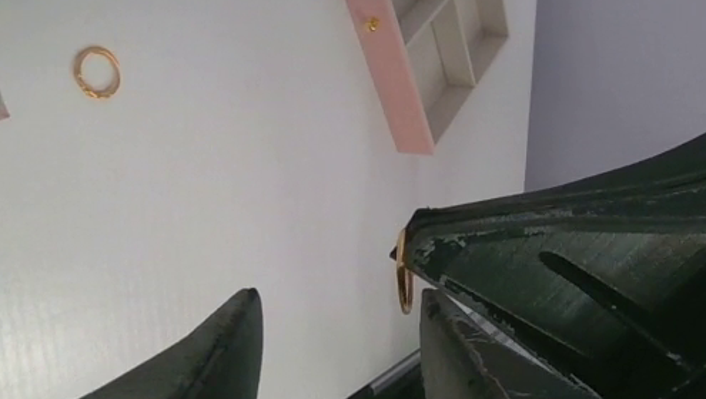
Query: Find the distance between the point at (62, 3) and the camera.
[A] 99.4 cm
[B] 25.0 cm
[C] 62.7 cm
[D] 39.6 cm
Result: B
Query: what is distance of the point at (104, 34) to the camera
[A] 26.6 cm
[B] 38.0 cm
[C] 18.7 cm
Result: A
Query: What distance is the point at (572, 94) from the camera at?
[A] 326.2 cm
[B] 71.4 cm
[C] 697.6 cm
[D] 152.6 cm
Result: B
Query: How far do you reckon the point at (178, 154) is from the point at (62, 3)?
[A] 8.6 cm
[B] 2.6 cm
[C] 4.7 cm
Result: A
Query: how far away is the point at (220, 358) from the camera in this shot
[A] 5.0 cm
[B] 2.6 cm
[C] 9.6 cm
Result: C
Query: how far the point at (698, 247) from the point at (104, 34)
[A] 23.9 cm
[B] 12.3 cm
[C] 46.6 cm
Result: A
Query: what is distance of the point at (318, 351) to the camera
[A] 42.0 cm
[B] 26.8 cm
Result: A
